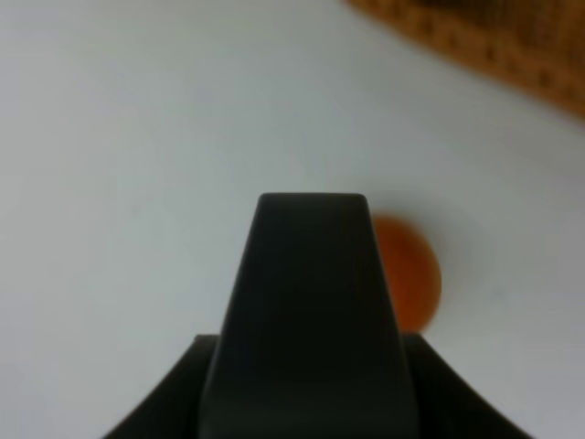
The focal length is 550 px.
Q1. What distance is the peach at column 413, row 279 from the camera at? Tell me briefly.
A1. In this image, the depth of the peach at column 413, row 279 is roughly 28.2 cm.

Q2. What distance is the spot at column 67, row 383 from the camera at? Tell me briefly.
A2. In this image, the depth of the spot at column 67, row 383 is roughly 34.7 cm.

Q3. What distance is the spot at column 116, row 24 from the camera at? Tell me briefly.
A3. In this image, the depth of the spot at column 116, row 24 is roughly 32.4 cm.

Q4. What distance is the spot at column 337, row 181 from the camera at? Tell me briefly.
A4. In this image, the depth of the spot at column 337, row 181 is roughly 32.5 cm.

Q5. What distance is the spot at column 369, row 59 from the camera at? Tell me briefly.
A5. In this image, the depth of the spot at column 369, row 59 is roughly 31.6 cm.

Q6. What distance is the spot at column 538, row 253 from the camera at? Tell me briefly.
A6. In this image, the depth of the spot at column 538, row 253 is roughly 32.0 cm.

